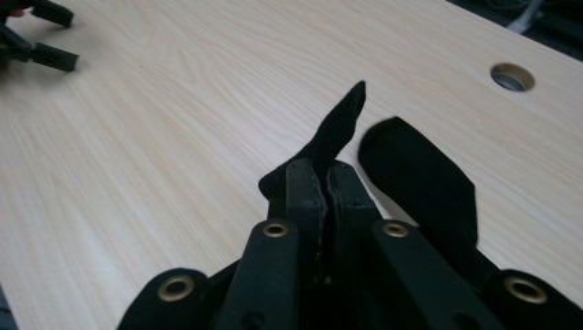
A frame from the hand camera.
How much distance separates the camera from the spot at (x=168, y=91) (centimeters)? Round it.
approx. 34 centimeters
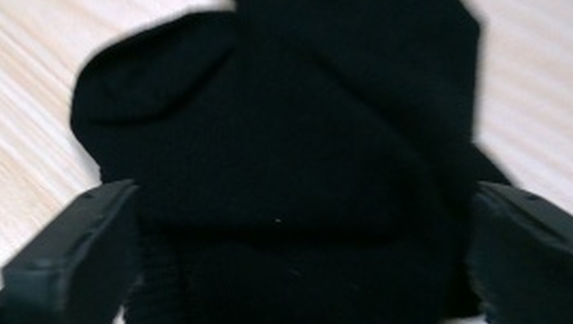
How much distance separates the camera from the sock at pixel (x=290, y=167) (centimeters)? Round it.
approx. 16 centimeters
